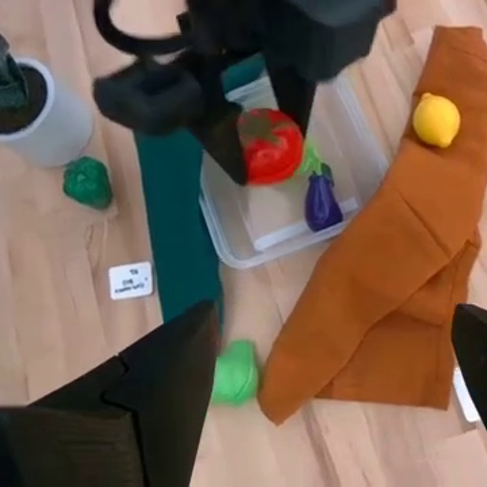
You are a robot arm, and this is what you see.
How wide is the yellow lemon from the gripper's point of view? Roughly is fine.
approximately 5 centimeters

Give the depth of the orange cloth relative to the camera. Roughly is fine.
approximately 38 centimeters

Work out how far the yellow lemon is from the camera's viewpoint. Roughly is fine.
approximately 42 centimeters

